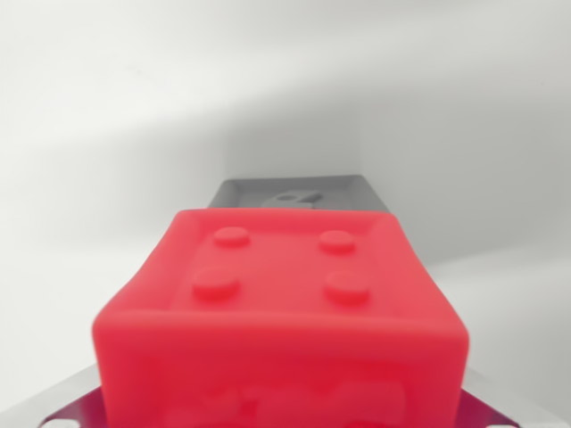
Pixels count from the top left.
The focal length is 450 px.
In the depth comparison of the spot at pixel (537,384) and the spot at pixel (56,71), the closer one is the spot at pixel (56,71).
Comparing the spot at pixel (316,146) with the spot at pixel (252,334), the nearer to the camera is the spot at pixel (252,334).
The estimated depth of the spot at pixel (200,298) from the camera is 72 mm.
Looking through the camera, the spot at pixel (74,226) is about 179 mm away.
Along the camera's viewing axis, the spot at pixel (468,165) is 170 mm out.
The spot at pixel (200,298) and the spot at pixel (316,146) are 107 mm apart.
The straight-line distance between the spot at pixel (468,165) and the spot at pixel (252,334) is 132 mm.
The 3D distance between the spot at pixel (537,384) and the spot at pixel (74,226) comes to 206 mm.
